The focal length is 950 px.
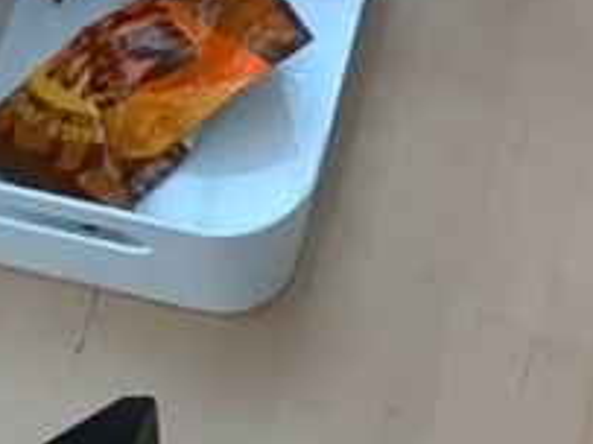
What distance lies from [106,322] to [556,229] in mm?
154

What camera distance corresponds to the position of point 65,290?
31.1cm

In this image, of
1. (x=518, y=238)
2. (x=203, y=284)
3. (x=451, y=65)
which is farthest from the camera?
(x=451, y=65)

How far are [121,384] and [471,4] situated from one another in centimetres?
19.0

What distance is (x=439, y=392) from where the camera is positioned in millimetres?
297

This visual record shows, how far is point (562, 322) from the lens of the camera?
308 mm

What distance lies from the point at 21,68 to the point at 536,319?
19.9cm

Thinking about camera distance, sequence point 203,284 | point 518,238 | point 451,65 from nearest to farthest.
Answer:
point 203,284, point 518,238, point 451,65

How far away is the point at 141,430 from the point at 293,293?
0.216 meters

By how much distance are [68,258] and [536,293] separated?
0.151 m

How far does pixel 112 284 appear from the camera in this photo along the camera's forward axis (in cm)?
30.0

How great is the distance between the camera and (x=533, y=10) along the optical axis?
360 mm

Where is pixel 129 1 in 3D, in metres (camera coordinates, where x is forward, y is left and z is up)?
(0.353, 0.061, 0.080)

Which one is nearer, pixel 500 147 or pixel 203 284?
pixel 203 284

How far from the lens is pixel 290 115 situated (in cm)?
33.6

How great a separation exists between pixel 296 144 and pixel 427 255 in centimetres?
6.0

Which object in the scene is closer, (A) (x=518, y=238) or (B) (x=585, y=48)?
(A) (x=518, y=238)

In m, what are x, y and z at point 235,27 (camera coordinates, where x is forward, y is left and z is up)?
(0.315, 0.020, 0.063)

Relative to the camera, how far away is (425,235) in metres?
0.320

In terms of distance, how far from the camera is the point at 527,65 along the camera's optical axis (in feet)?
1.145

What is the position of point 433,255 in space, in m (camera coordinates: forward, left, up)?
(0.317, -0.046, -0.012)

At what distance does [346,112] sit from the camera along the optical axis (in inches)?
13.39

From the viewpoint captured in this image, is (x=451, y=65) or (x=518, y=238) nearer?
(x=518, y=238)
